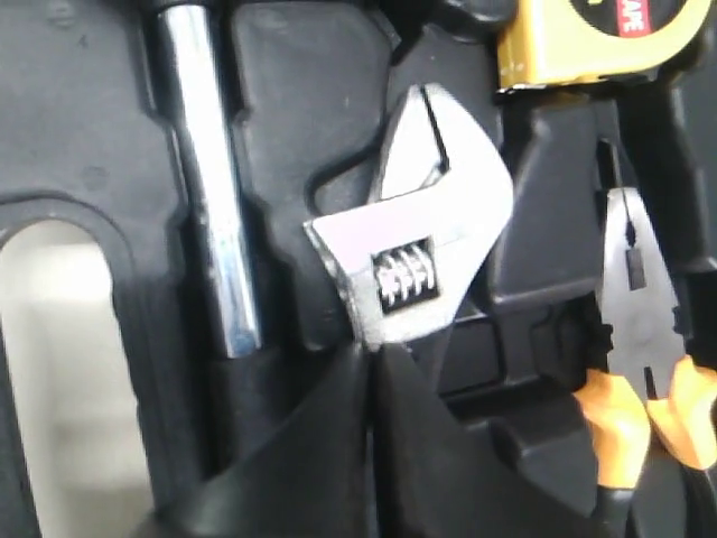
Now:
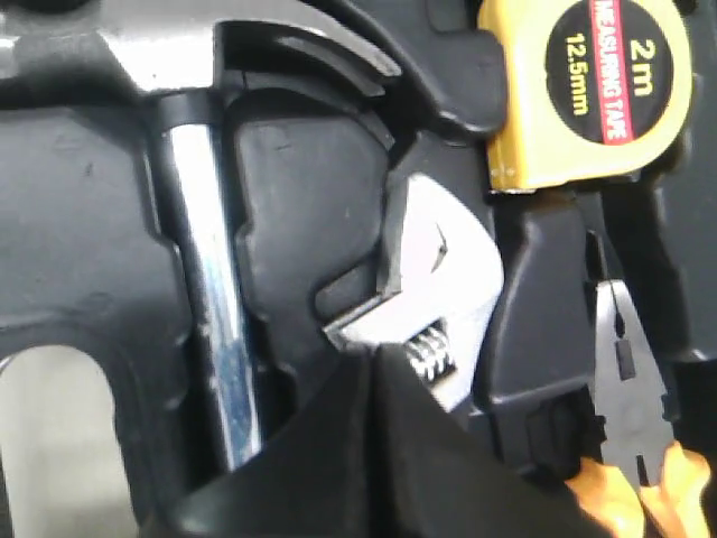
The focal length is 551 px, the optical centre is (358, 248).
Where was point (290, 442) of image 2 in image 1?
on the gripper
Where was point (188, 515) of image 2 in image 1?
on the gripper
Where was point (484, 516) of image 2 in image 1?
on the gripper
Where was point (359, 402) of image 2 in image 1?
on the gripper
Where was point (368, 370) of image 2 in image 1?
on the gripper
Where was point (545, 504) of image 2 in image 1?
on the gripper
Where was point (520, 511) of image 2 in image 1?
on the gripper
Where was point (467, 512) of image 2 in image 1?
on the gripper
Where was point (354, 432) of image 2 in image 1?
on the gripper
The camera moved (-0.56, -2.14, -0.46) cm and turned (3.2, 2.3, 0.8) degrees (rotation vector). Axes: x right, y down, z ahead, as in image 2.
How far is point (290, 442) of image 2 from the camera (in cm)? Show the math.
Match in image 1: it moves with the camera, so can't triangulate
Estimated depth ≈ 7.6 cm
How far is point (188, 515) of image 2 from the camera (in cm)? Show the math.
Match in image 1: it moves with the camera, so can't triangulate
Estimated depth ≈ 5.5 cm
